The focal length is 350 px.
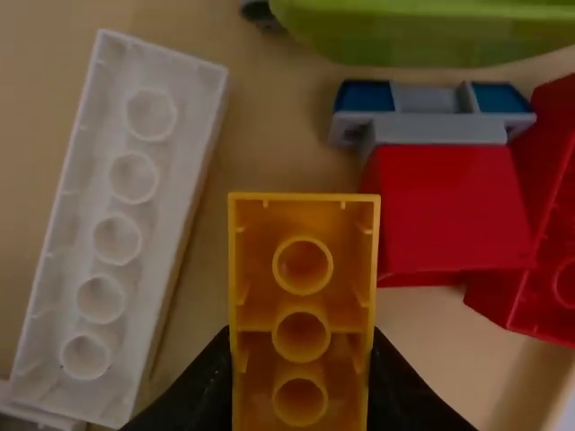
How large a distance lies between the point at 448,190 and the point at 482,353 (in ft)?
0.204

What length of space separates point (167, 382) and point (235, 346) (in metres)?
0.044

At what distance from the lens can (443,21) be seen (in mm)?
57

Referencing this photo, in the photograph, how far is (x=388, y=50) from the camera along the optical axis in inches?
2.92

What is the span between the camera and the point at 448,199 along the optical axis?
0.256ft

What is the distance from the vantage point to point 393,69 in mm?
99

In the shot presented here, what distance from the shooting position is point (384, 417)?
6.8 cm

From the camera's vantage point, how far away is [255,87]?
98mm

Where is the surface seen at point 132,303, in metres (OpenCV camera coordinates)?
(-0.044, 0.023, 0.094)

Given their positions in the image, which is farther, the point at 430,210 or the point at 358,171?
the point at 358,171

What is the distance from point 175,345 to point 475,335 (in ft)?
0.303

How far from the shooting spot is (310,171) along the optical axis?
0.332 ft

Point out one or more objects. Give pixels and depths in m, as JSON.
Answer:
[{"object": "red block", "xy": [445, 211], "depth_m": 0.078}, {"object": "long white block", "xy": [127, 206], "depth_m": 0.092}, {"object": "green block", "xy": [431, 30], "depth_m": 0.062}, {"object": "yellow-orange block", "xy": [303, 270], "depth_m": 0.085}]

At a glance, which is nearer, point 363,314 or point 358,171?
point 363,314

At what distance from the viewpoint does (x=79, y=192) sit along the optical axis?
0.295ft

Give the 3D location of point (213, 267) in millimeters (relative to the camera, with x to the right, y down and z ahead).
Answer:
(-24, 14, 103)

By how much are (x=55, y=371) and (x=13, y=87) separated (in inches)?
3.11
